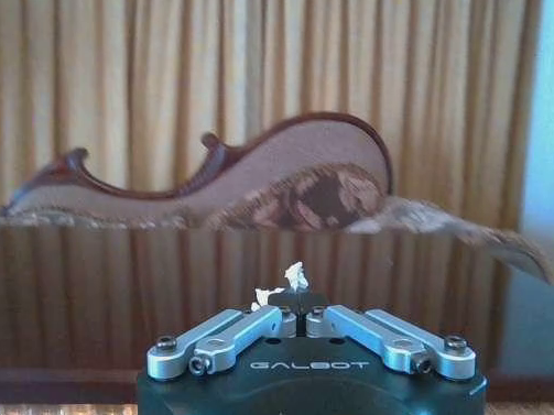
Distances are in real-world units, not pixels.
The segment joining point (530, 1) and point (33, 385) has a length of 116 inches.
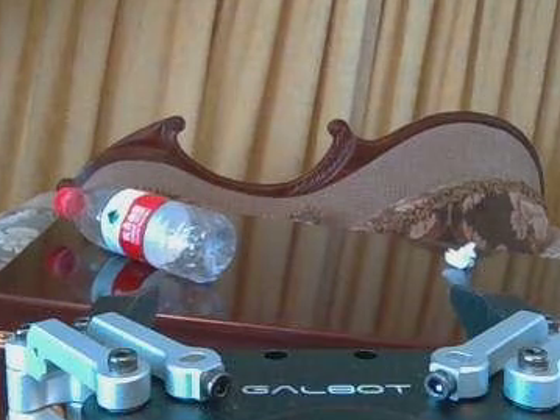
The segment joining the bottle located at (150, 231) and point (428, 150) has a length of 68 inches.
